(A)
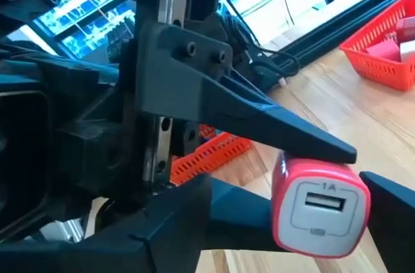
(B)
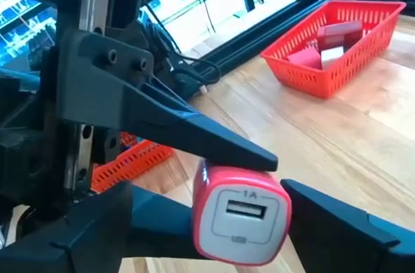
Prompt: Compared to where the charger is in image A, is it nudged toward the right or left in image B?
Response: left

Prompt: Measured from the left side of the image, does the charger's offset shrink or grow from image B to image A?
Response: grow

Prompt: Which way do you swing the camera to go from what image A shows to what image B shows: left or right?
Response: right

